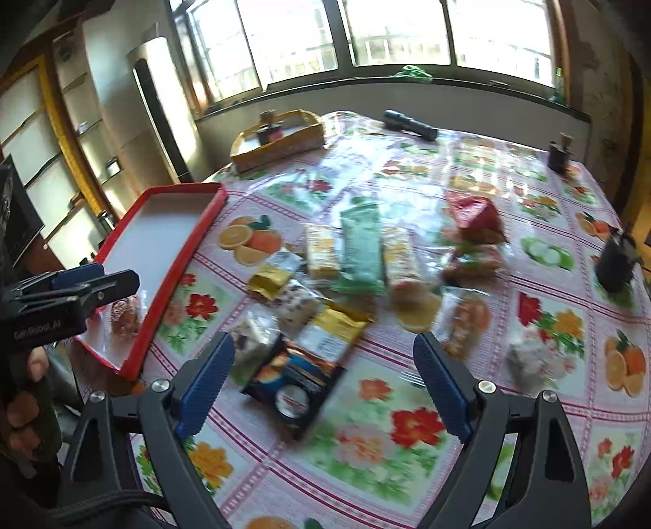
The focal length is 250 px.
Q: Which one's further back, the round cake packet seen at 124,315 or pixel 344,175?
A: Pixel 344,175.
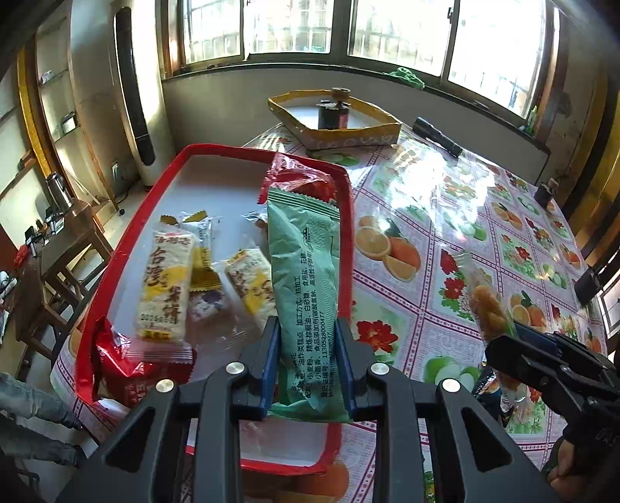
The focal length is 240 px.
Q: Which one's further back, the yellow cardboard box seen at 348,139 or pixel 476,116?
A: Pixel 476,116.
